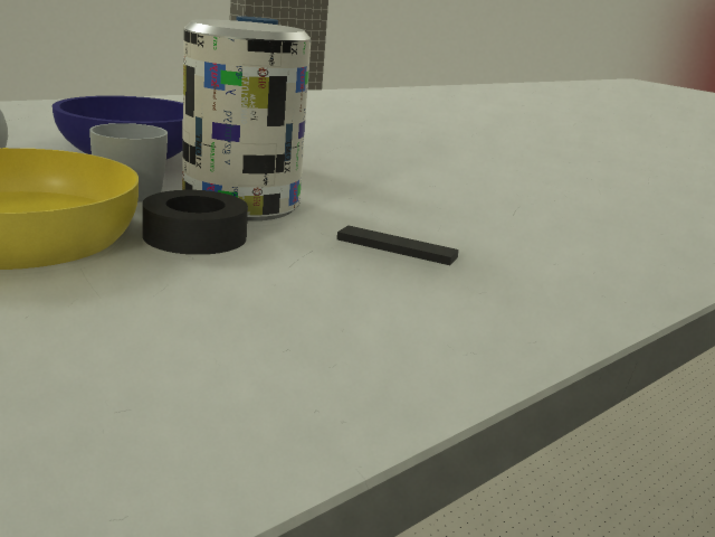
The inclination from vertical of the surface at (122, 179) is 5 deg.
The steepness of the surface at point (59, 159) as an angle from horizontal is 88 deg.
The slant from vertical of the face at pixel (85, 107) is 10 deg.
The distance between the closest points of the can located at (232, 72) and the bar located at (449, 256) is 4 cm.
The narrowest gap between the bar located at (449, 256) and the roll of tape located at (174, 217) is 5 cm.
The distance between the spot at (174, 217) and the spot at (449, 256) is 15 cm.
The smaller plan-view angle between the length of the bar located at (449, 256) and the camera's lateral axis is 23 deg.
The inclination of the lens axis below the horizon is 21 deg.
